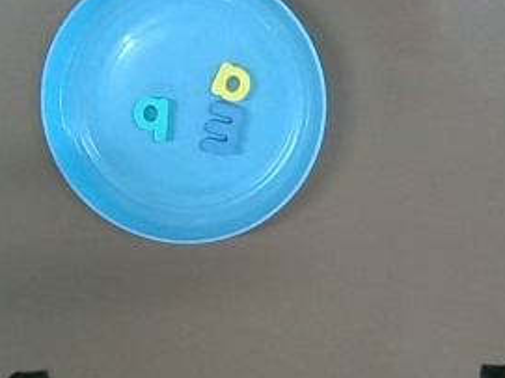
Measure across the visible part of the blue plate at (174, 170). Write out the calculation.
Physical size ≈ 19.7 cm
Edge pixels: (41, 102), (325, 102)
Size in the image = 325 - 41 = 284 px
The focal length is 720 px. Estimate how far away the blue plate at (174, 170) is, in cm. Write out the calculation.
Depth = focal length * physical size / size in the image = 720 * 19.7 / 284 = 49.9 cm
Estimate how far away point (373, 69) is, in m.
0.52
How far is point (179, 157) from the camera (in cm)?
52.4
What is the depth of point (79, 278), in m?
0.54
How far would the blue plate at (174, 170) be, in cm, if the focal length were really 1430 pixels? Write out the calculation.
Depth = focal length * physical size / size in the image = 1430 * 19.7 / 284 = 99.2 cm
